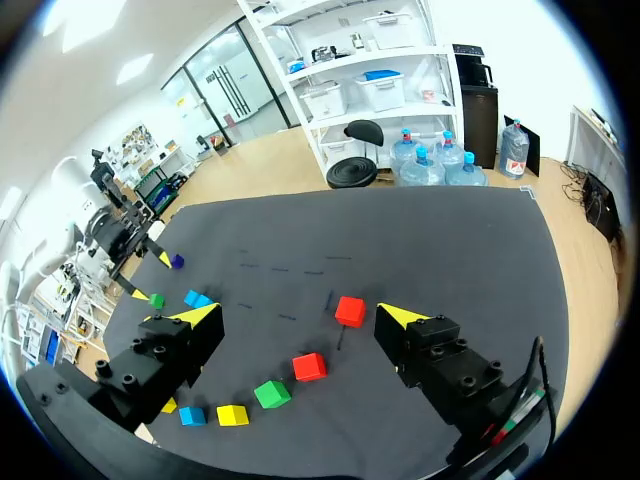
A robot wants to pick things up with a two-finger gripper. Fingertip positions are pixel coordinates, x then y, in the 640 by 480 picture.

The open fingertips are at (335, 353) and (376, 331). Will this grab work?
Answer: No

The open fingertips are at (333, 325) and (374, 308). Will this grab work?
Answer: Yes

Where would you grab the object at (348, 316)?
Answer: [[334, 311], [372, 317]]

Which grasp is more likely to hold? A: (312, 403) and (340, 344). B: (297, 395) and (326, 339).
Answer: B

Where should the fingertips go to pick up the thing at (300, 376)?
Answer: [[294, 374], [332, 363]]

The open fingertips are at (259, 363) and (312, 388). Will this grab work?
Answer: No

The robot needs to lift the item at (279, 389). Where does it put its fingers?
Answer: [[267, 379], [287, 409]]

